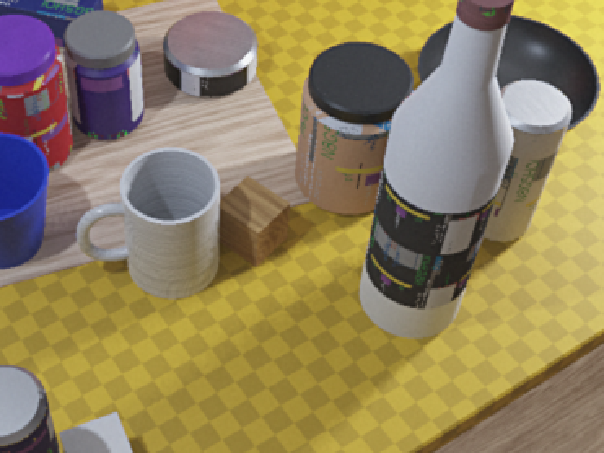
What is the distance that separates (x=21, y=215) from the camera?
2.514 feet

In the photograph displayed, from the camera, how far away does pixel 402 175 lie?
0.69 metres

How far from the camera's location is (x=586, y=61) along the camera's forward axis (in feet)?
3.15

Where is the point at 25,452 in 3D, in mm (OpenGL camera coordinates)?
(-161, -132, -611)

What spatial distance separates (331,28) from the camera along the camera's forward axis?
3.344 ft

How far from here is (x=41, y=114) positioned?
2.705 feet

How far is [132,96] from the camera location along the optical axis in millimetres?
883

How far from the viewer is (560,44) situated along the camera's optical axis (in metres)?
0.98

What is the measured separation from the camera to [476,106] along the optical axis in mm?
646

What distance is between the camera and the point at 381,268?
2.523ft
